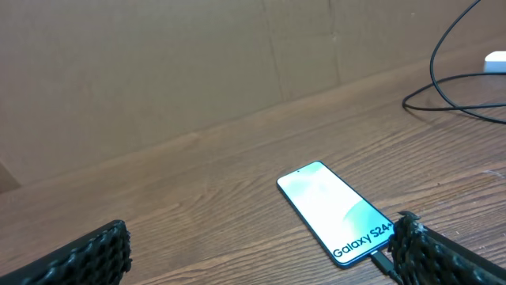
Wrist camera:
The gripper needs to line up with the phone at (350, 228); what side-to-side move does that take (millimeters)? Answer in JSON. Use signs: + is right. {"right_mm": 105}
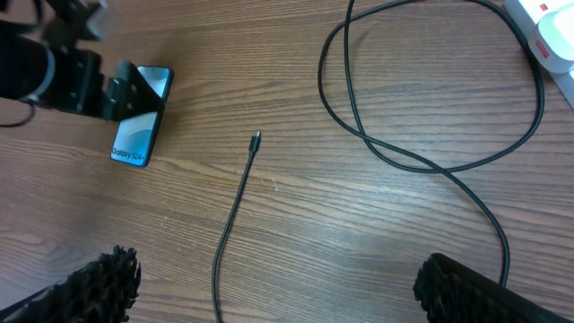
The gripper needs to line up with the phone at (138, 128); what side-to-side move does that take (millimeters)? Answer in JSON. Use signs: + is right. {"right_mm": -227}
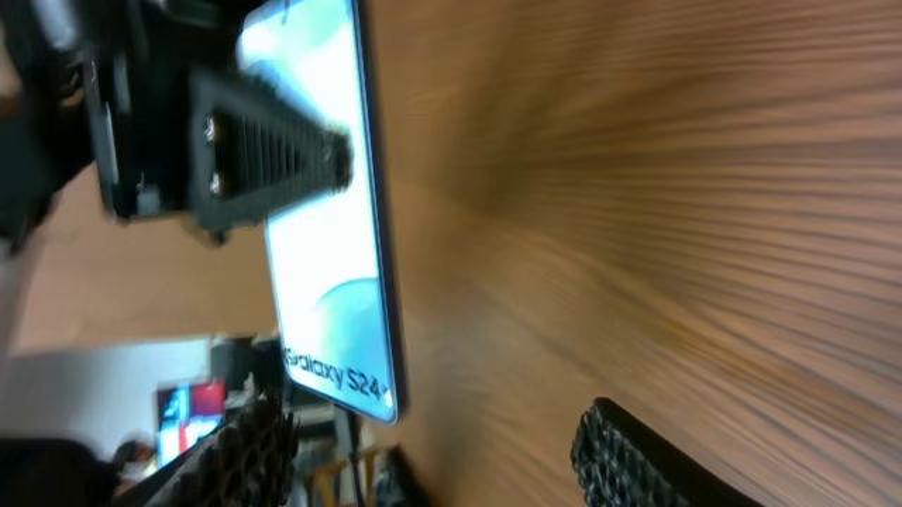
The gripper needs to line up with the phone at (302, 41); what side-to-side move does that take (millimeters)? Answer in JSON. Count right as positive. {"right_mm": -51}
